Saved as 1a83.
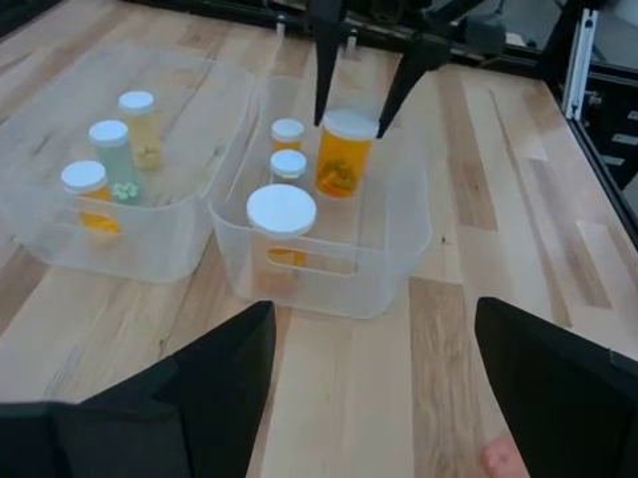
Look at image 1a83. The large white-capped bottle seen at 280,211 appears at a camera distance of 279 millimeters.
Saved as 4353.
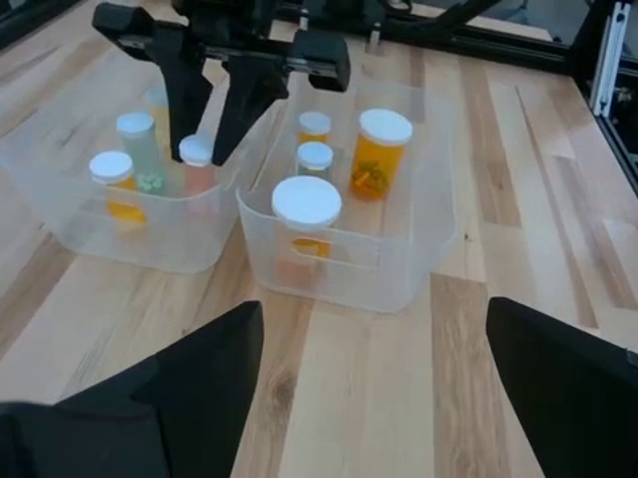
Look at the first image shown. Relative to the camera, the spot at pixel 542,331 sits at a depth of 81 millimeters.
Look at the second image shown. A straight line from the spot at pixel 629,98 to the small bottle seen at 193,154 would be 677 millimeters long.
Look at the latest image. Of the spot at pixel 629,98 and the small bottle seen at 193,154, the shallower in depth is the small bottle seen at 193,154.
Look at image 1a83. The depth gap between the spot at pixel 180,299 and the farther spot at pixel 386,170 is 136 millimeters.
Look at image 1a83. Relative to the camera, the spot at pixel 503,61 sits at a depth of 649 millimeters.
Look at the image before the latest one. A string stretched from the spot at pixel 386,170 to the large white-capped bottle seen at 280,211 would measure 196 millimeters.
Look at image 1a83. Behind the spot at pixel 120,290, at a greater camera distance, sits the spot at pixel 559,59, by 322 millimeters.
